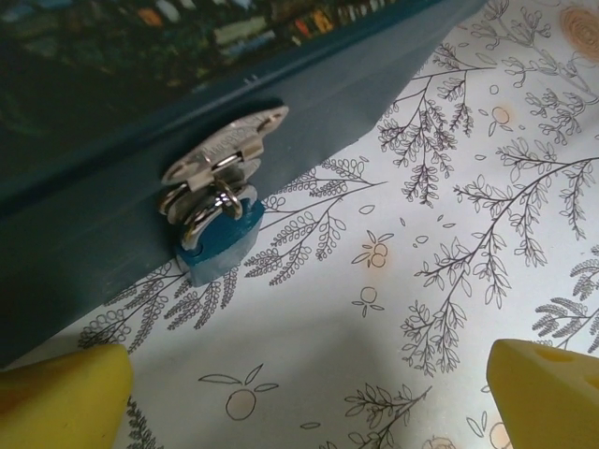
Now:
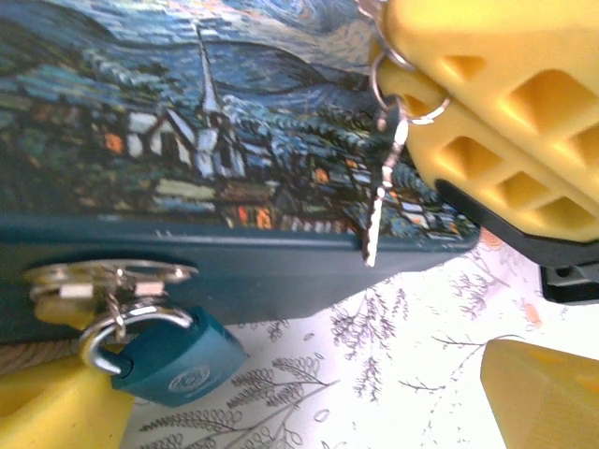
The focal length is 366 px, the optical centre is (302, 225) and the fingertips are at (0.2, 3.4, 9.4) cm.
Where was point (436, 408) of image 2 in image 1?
[501, 217]
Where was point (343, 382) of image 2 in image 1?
[391, 183]
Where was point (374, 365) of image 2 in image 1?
[427, 172]
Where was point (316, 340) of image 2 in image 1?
[362, 146]
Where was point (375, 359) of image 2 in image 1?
[428, 167]
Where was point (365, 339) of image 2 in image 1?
[417, 148]
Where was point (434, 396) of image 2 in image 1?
[499, 206]
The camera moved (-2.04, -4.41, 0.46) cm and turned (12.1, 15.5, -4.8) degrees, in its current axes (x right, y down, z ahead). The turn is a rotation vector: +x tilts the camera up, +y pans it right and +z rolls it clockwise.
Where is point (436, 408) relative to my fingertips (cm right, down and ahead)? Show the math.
In image 1: (501, 217)
Lens distortion: small
Corrected for the turn = (501, 217) rotated by (-12.1, -15.5, 4.8) degrees = (386, 304)
Disparity in y = 304 - 408 = -104 px
Pixels from centre = 304 - 225 = 79 px
Depth = (focal length * move down - pixels from centre * move ahead) / disparity = (366 * (-4.41) - 79 * 0.46) / (-104) = (-1614.06 - 36.34) / (-104) = -1650.4 / (-104) = 15.9 cm
Right of the camera ~ 5.9 cm
Down from the camera ~ 8.1 cm
From the fingertips = (right, down, depth) - fingertips = (5.9, 8.1, 15.9) - (0.2, 3.4, 9.4) = (5.7, 4.7, 6.5) cm
Between the fingers? no
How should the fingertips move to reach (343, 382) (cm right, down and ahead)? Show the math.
In image 1: (391, 183)
Lens distortion: small
Corrected for the turn = (391, 183) rotated by (-12.1, -15.5, 4.8) degrees = (290, 264)
Disparity in y = 264 - 382 = -118 px
Pixels from centre = 264 - 225 = 39 px
Depth = (focal length * move down - pixels from centre * move ahead) / disparity = (366 * (-4.41) - 39 * 0.46) / (-118) = (-1614.06 - 17.94) / (-118) = -1632 / (-118) = 13.8 cm
Right of the camera = (x - centre x) * depth / focal length = (343 - 302) * 13.8 / 366 = 1.5 cm
Down from the camera = (y - centre y) * depth / focal length = (382 - 225) * 13.8 / 366 = 5.9 cm
From the fingertips = (right, down, depth) - fingertips = (1.5, 5.9, 13.8) - (0.2, 3.4, 9.4) = (1.3, 2.5, 4.4) cm
Between the fingers? no
